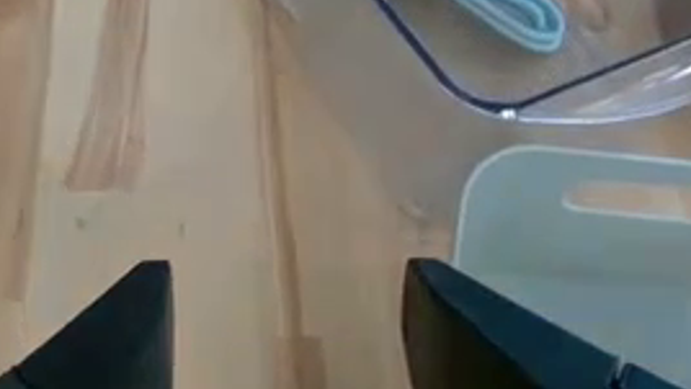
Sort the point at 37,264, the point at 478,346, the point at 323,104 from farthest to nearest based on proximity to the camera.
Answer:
the point at 323,104
the point at 37,264
the point at 478,346

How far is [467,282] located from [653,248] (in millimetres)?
230

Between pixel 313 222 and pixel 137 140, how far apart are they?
82 mm

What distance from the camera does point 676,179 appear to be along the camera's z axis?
0.915ft

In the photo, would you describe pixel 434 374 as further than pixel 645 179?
No

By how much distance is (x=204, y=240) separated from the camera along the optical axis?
1.075 feet

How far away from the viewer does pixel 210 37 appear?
377 mm

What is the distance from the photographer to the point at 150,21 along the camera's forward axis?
377mm

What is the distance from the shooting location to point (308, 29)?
1.266 ft

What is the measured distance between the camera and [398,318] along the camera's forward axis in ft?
1.063

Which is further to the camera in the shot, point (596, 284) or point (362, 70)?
point (362, 70)

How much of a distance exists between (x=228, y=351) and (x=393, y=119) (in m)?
0.125

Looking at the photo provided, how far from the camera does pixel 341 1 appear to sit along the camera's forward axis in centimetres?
39.5

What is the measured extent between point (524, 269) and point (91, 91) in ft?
0.633

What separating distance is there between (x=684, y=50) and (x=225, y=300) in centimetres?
17.6

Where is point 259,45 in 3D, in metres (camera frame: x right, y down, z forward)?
(-0.040, -0.068, 0.379)

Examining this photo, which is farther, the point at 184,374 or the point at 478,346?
the point at 184,374

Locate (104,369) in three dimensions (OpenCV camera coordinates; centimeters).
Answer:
(-2.2, 1.6, 7.4)

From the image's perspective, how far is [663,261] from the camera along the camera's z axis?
0.323 meters

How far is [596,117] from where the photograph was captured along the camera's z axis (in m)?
0.258

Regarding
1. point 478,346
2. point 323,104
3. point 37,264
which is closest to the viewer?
point 478,346

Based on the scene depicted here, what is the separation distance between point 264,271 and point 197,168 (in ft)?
0.174

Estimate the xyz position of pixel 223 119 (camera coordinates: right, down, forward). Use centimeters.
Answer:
(-5.3, -3.2, 35.7)
